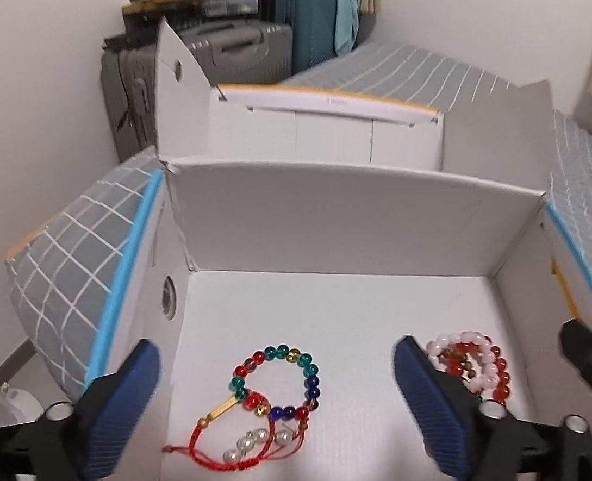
Estimate, in the real 3D scene, the distance from the open white box located at (354, 206) to the bed located at (72, 260). I need it in inches. Roughly is fine. 11
How far away does the bed located at (72, 260) sit from the point where this was shot? I need it in inches. Roughly is fine. 12
Need to know how much deeper the point at (335, 397) is than the point at (450, 448). I need it in inches. Roughly is fine. 7
I want to know how far the open white box located at (354, 206) is from the camera. I need it in inches. Roughly is fine. 10
Of the two, the point at (249, 231) and the point at (235, 394), which one is farther back? point at (249, 231)
What distance is the point at (265, 180) from the camera at? I need it in inches. Roughly is fine. 9
Which one is closer to the lens, the point at (383, 107) or the point at (350, 89), in this image? point at (383, 107)
Estimate how far the point at (383, 107) lies from the point at (265, 180) in the physical scene. I need it in inches. Roughly is fine. 12
